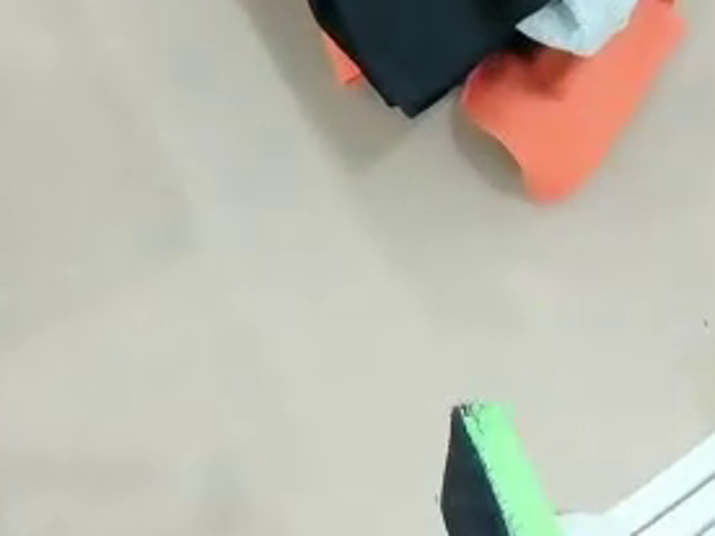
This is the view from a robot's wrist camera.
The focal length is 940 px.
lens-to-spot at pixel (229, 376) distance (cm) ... 45
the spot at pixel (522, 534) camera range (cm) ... 11
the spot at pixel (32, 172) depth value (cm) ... 45
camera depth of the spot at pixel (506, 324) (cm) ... 47
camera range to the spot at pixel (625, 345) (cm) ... 48
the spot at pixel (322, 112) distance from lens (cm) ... 47
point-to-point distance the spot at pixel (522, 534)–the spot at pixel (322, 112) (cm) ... 38
